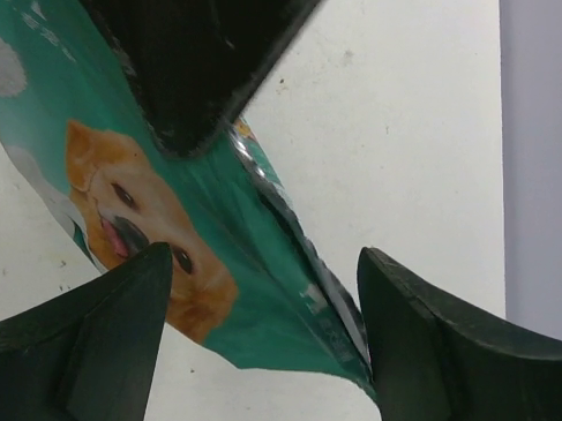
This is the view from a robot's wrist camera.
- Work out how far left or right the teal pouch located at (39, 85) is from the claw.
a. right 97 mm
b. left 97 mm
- b
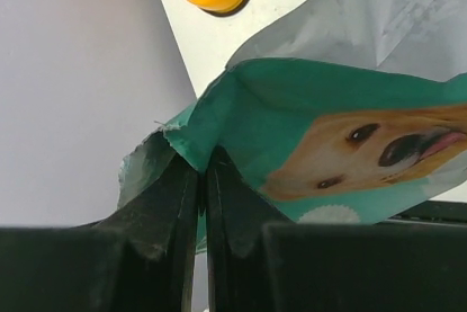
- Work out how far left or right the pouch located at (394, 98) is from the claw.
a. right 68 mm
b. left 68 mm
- a
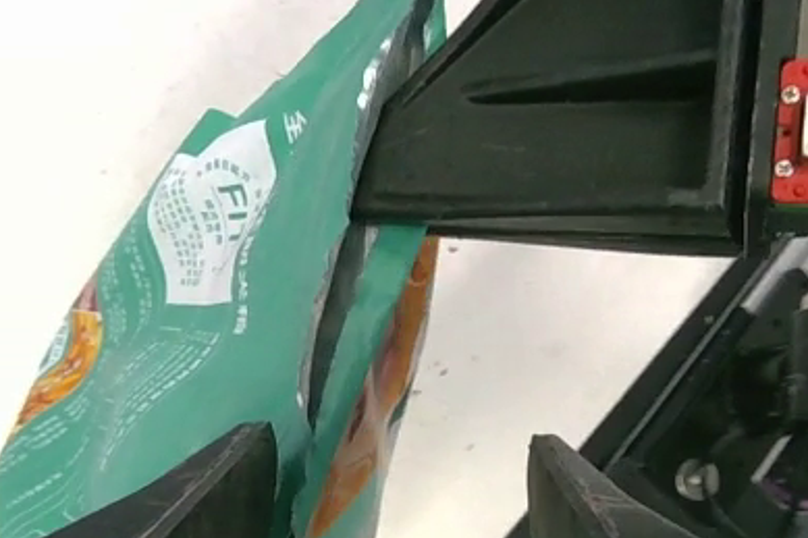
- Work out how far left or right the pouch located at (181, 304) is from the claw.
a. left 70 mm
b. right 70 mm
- a
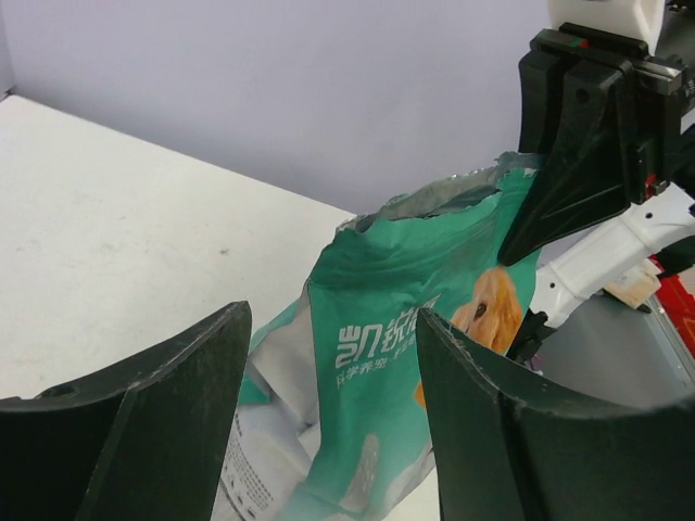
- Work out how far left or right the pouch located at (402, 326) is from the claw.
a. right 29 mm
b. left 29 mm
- a
